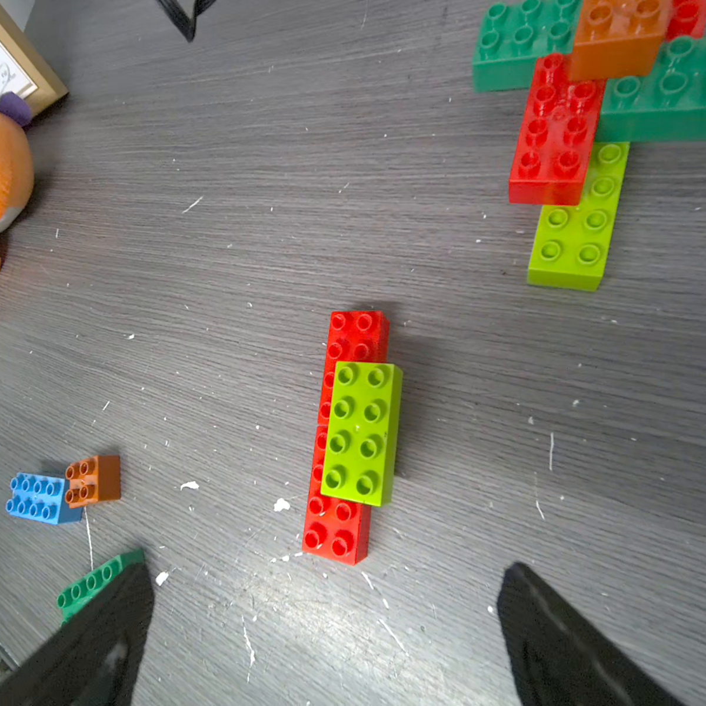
lateral delta fingertips to the lime lego brick at (574,229)
Report lengths in cm. Reply in plain English.
11.5cm right to line up with the lime lego brick at (574,229).
How far ahead along the tool axis is the lime lego brick at (574,229) from the TCP? Report lengths in cm. Reply in plain English.
13.4cm more.
